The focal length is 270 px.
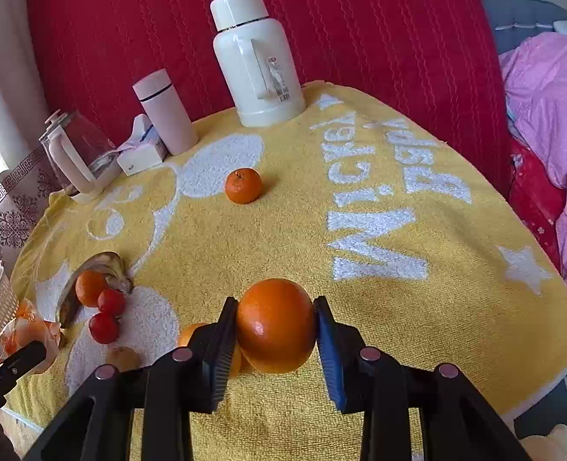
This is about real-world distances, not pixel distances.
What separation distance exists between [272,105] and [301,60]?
0.429m

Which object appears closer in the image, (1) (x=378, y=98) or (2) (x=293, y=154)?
(2) (x=293, y=154)

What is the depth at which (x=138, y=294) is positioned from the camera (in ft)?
0.755

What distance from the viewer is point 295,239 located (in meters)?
0.228

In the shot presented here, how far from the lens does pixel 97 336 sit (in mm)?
183

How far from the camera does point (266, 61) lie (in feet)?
1.148

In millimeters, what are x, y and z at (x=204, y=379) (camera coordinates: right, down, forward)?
(-24, 46, 70)

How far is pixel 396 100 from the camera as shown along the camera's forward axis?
0.720 metres

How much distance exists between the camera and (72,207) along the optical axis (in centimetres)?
47.5

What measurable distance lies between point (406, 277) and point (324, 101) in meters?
0.379

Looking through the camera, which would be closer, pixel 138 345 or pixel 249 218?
pixel 138 345

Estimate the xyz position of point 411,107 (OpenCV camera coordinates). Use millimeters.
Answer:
(416, -399, 723)

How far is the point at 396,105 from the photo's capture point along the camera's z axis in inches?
28.67

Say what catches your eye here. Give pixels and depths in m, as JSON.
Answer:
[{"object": "lone mandarin", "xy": [244, 186], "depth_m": 0.266}]

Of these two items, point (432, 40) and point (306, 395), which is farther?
point (432, 40)

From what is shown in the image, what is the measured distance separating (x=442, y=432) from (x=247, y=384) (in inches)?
5.26

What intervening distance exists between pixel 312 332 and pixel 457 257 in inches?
5.37

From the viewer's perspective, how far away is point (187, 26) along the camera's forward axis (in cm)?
60.9
